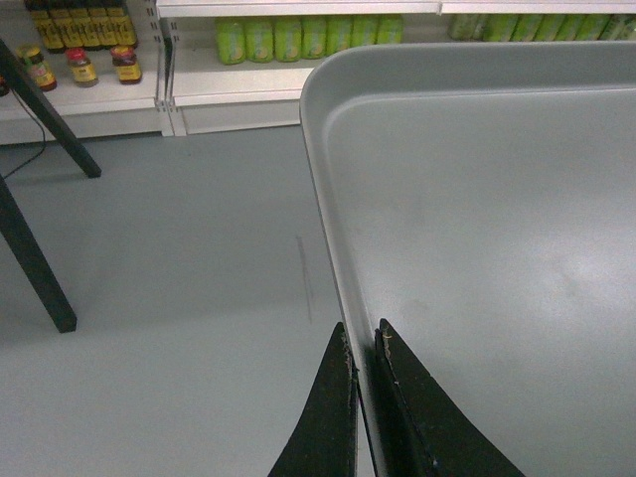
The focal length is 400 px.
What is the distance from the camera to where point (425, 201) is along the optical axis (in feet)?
0.42

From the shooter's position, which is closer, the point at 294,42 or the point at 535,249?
the point at 535,249

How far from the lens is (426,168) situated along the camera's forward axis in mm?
137

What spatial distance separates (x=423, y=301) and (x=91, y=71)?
1535 millimetres

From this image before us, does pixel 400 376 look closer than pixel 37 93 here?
Yes

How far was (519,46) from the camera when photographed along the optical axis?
150 millimetres

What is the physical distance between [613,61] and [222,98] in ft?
4.38

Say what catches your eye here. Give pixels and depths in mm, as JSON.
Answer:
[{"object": "checkout", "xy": [35, 258], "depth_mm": 862}]

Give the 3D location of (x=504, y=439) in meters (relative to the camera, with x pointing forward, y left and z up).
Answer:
(0.093, -0.042, -0.046)

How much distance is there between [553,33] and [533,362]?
187.9 centimetres

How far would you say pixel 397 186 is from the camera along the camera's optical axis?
5.18 inches

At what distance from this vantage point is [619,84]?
0.17 m

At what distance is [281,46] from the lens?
1431 mm

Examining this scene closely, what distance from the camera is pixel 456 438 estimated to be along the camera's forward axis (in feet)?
0.21

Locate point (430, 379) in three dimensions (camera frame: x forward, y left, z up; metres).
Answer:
(0.076, -0.020, -0.025)

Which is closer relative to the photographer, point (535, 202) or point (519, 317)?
point (519, 317)

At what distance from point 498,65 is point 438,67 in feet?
0.08

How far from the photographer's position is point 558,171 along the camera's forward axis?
142 mm
